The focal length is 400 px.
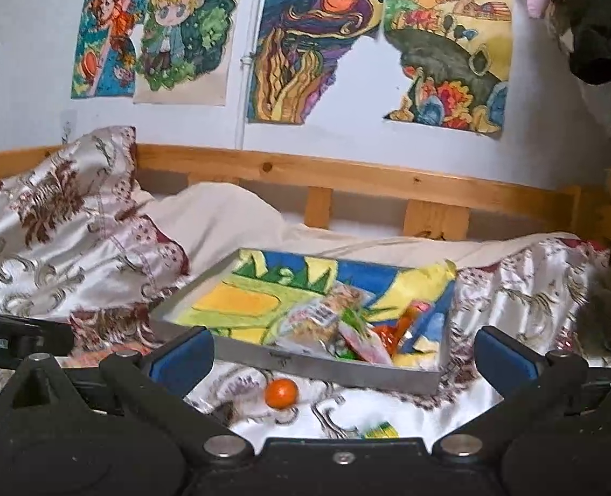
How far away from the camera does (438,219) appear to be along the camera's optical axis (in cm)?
71.5

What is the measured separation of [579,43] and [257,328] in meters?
0.532

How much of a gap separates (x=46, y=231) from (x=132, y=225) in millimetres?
156

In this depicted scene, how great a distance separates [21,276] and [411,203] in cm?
67.6

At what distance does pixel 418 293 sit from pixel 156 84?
74.8cm

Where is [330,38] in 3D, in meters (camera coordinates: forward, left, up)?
(0.739, -0.044, 0.424)

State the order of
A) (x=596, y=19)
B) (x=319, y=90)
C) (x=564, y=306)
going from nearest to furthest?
(x=596, y=19) → (x=564, y=306) → (x=319, y=90)

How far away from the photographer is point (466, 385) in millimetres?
371

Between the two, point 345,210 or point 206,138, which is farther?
point 206,138

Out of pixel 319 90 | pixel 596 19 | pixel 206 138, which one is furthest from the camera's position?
pixel 206 138

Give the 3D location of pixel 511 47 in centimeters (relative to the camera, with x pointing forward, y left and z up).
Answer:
(64.7, -39.9, 39.6)

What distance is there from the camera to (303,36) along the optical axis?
751 mm

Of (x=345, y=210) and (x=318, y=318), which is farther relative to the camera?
(x=345, y=210)

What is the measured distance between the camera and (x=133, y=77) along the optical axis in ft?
2.847

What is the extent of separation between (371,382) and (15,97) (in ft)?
4.425

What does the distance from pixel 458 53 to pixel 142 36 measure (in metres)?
0.734

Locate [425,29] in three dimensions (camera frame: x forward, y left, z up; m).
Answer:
(0.686, -0.230, 0.432)

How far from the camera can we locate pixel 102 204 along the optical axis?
0.673m

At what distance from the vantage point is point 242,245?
0.700 metres

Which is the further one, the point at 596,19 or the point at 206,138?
the point at 206,138

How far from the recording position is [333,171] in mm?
741

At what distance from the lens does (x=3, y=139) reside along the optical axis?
3.476ft

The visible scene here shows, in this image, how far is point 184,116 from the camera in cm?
86.0
